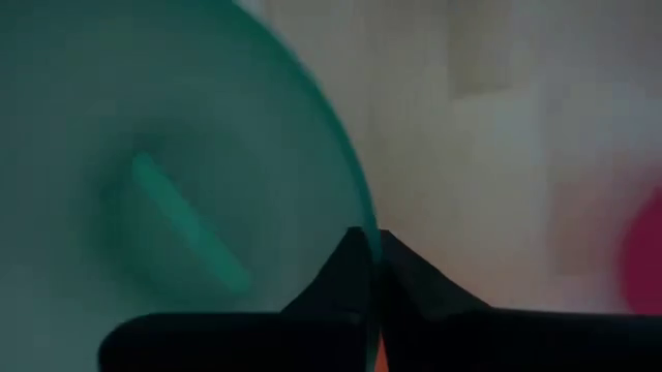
(1) The spot at pixel <639, 296> nearer to the lens than the sage green bowl seen at <156, 176>? Return a boolean.
Solution: false
(2) Find the depth of the spot at pixel <521, 233>. Use a full sentence.
Solution: Looking through the camera, the spot at pixel <521, 233> is about 180 millimeters away.
(3) Estimate the camera's range to the spot at pixel <192, 114>. Use a full sentence.
Solution: The camera depth at the spot at pixel <192, 114> is 130 millimeters.
(4) the spot at pixel <121, 171> or the spot at pixel <98, 23> nearer to camera
Use a full sentence.
Solution: Out of the spot at pixel <121, 171> and the spot at pixel <98, 23>, closest to the camera is the spot at pixel <98, 23>.
(5) Please tell me the depth of the spot at pixel <7, 240> as seen from the camera. Use a full sentence.
Solution: Measured from the camera, the spot at pixel <7, 240> is 130 millimeters away.
